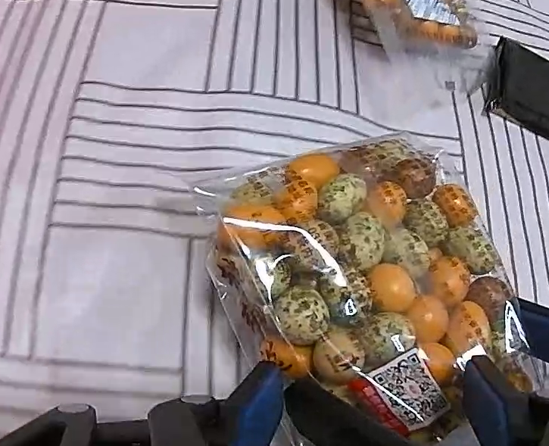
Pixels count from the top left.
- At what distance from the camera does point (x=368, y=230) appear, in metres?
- approximately 0.16m
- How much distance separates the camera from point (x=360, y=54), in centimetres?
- approximately 29cm
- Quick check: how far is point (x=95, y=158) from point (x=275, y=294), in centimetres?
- approximately 12cm
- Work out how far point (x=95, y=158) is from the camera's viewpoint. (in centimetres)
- approximately 23cm
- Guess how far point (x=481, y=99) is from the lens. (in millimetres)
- approximately 297mm
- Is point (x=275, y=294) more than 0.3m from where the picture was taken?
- no
